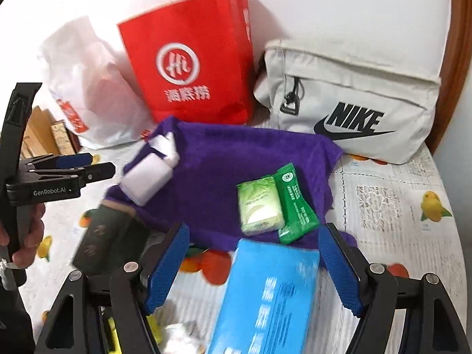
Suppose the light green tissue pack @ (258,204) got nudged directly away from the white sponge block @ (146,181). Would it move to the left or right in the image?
right
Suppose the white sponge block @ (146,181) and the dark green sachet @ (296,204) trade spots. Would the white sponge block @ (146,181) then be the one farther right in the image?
yes
